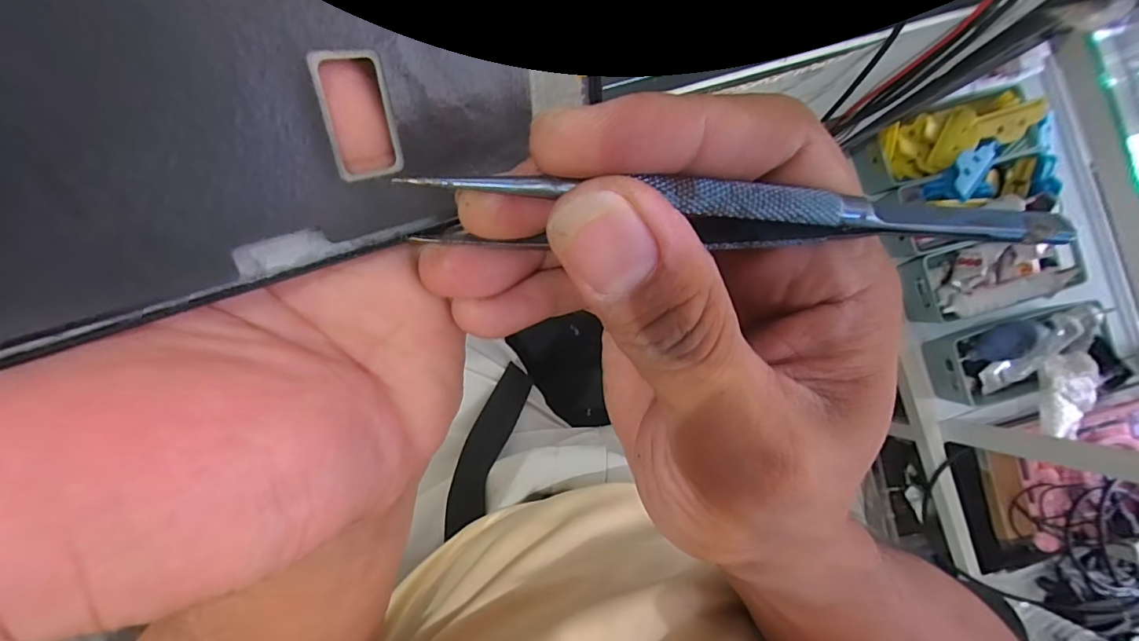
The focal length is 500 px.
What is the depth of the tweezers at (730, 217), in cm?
9.6
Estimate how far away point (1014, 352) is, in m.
0.662
